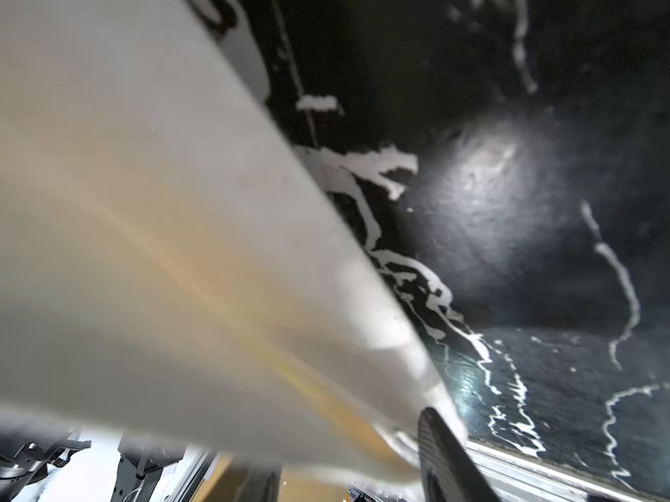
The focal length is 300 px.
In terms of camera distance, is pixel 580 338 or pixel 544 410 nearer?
pixel 580 338

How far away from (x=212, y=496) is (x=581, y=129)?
0.093 metres

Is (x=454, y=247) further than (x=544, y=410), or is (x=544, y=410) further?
(x=544, y=410)

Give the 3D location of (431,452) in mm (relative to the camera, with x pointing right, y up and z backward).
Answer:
(27, -51, -79)

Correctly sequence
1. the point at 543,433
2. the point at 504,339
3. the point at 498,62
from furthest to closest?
the point at 543,433, the point at 504,339, the point at 498,62

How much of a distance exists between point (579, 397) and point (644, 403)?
0.63 inches

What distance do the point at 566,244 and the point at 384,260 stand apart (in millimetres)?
48

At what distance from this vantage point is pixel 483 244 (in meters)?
0.071

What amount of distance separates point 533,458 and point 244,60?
207mm

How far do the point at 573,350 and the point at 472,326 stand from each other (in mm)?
27

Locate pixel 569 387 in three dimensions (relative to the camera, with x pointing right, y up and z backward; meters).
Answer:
(0.077, -0.042, -0.092)

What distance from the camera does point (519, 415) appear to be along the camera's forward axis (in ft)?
0.403

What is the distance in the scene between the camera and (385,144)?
6.5cm

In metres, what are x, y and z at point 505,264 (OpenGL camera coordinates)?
(0.042, -0.003, -0.071)

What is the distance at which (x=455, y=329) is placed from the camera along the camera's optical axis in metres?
0.101

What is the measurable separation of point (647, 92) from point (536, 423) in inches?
5.05

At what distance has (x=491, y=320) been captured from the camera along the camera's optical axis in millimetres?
88

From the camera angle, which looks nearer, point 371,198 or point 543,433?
point 371,198

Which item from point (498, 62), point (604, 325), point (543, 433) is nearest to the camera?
point (498, 62)

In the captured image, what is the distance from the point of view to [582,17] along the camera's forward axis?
37 mm

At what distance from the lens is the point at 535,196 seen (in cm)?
5.6

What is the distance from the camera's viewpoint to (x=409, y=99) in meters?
0.056

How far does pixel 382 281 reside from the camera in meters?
0.103
